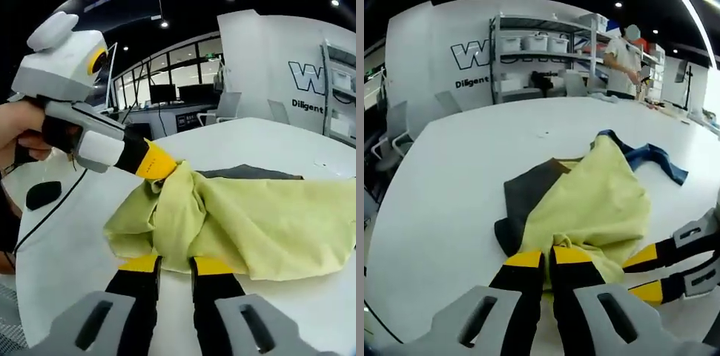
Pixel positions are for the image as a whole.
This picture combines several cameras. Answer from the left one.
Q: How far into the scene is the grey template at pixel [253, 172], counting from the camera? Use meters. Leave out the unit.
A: 0.246
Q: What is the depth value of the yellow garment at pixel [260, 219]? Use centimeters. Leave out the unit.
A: 12.8
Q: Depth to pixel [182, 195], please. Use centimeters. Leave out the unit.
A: 13.2
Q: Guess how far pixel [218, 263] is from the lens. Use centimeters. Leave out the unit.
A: 9.1
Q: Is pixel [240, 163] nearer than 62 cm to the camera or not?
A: Yes.
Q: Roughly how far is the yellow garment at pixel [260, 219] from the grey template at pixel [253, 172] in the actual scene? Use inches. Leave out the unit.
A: 5.4
